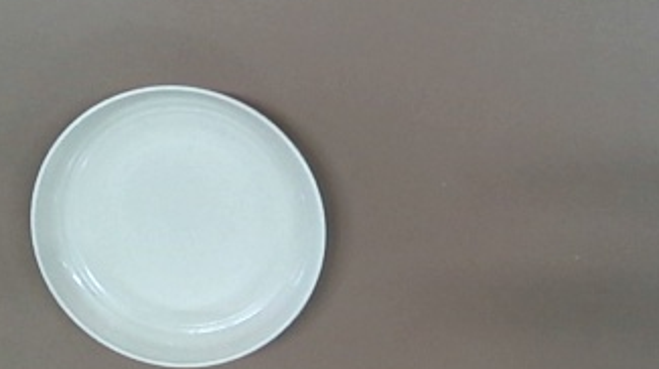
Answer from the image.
true width of the beige plate at 179,226 (cm) = 20.0
the beige plate at 179,226 camera distance (cm) = 55.0
